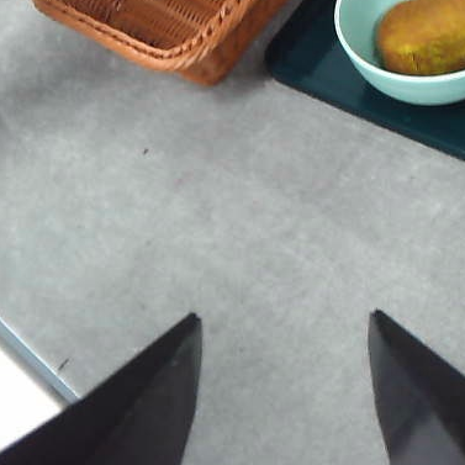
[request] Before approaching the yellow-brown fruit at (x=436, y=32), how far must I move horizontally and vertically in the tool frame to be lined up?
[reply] 9cm to the right, 4cm up.
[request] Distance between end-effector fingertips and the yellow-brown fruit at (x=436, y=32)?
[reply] Roughly 26cm.
